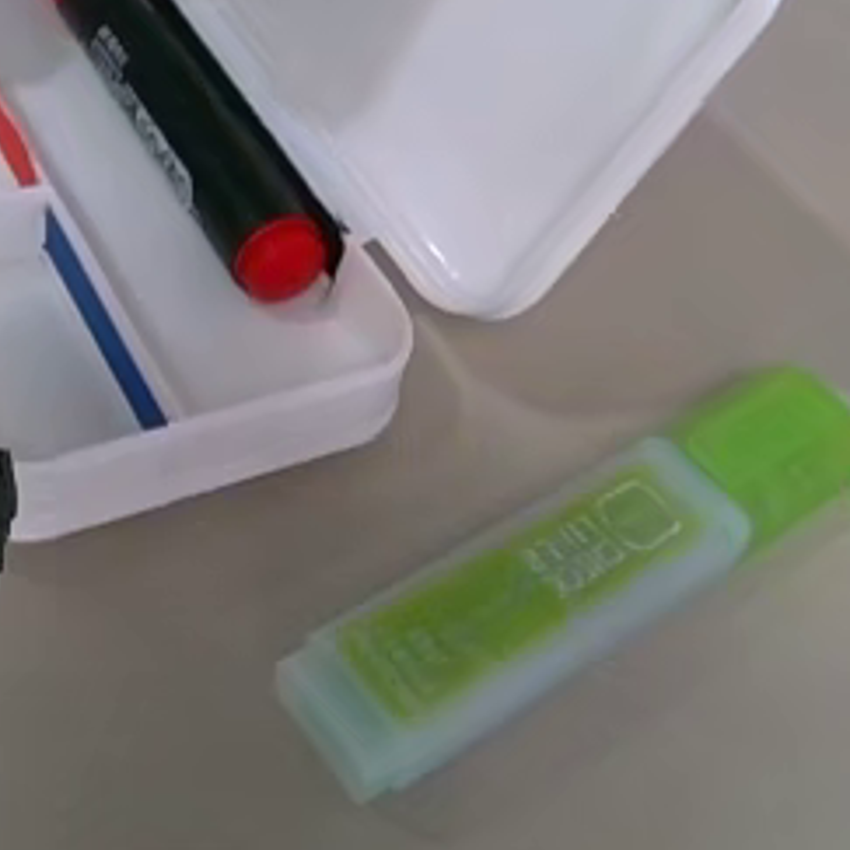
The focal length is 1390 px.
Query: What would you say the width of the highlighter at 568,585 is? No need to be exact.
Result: 1in
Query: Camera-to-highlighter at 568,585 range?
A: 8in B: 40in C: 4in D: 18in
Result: A
